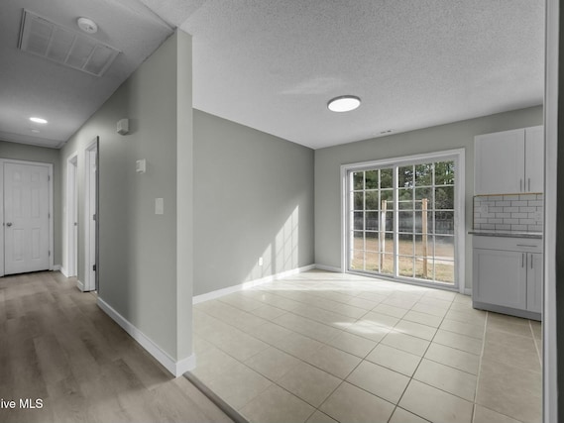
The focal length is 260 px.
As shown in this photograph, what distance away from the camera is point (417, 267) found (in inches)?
169

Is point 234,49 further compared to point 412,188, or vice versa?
point 412,188

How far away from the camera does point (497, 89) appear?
2876 millimetres

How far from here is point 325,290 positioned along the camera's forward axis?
12.7ft

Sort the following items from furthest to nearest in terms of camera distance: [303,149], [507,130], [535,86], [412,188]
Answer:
[303,149]
[412,188]
[507,130]
[535,86]

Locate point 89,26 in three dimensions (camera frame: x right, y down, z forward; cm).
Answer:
(-134, -129, 175)

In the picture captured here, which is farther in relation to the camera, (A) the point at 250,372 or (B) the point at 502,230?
(B) the point at 502,230

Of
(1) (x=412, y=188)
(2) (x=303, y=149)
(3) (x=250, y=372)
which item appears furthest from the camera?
(2) (x=303, y=149)

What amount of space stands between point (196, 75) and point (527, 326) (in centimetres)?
414

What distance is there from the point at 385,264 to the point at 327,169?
2048 millimetres

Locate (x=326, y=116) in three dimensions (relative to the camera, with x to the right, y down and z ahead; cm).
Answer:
(60, -129, 359)

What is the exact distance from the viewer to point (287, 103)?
10.4ft

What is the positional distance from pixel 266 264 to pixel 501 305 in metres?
2.99

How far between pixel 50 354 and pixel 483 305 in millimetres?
4380

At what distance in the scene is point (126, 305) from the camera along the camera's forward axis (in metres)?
2.47

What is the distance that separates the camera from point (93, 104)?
300cm

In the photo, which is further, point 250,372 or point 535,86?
point 535,86

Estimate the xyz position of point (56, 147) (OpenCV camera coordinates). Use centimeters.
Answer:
(-439, -126, 489)

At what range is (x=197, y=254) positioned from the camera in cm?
331

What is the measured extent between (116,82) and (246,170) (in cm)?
193

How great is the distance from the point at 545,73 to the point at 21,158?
6.71 metres

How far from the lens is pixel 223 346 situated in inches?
88.5

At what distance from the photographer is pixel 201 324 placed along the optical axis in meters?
2.67
